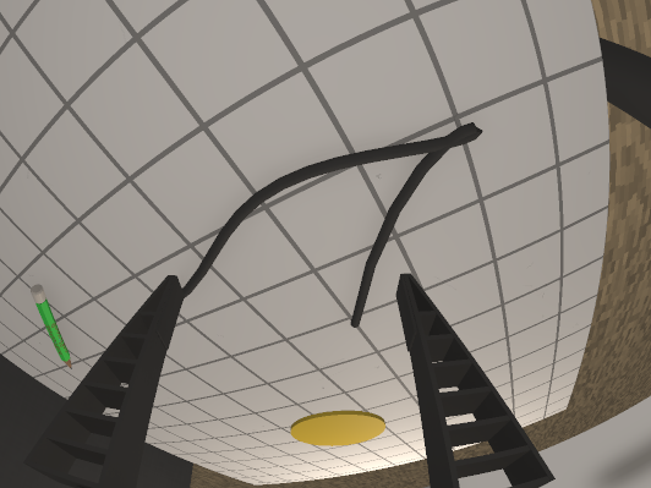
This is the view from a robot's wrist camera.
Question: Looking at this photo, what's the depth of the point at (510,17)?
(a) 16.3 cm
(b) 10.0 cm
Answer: (b)

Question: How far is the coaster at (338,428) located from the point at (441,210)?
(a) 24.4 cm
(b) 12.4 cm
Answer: (a)

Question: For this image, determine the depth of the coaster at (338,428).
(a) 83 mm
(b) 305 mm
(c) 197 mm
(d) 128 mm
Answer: (b)

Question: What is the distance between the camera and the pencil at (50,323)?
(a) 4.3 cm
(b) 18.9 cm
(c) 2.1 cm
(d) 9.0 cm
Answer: (b)

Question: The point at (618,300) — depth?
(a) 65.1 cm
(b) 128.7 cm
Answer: (b)

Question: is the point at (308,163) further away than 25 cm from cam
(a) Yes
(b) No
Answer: (b)

